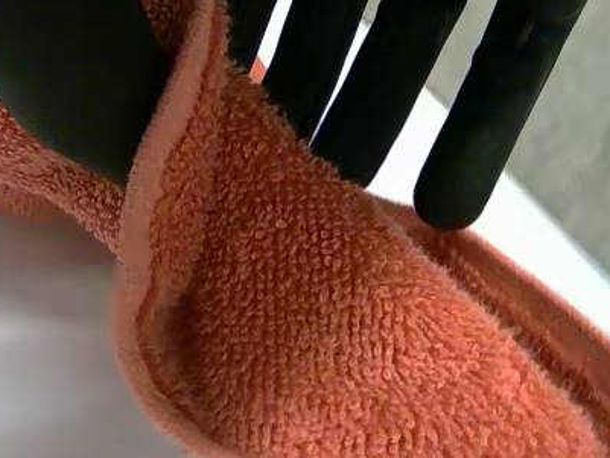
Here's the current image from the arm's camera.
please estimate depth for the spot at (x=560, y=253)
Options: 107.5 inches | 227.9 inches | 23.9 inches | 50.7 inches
23.9 inches
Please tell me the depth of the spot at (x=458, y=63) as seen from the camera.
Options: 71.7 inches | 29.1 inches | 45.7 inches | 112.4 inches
29.1 inches
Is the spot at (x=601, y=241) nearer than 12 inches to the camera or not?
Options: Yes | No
No
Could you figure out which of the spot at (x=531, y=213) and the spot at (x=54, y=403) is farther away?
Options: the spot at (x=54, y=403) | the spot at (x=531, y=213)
the spot at (x=531, y=213)
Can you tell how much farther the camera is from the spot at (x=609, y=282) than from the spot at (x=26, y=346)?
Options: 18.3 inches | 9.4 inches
18.3 inches
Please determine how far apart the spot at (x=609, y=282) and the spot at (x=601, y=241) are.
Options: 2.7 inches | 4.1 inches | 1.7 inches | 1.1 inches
1.7 inches
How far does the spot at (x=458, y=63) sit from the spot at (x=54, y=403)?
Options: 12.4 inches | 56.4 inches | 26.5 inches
26.5 inches
